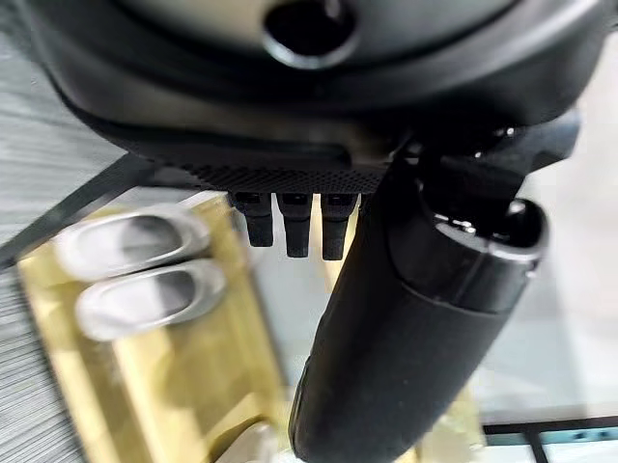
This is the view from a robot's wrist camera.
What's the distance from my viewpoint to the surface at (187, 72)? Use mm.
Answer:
47 mm
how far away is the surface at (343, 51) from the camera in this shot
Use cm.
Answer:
4.3 cm
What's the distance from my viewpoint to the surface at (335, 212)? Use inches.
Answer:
4.9 in
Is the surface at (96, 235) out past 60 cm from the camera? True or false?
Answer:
false
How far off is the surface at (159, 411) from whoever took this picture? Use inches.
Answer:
16.8 in
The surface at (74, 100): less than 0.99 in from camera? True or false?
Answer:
false
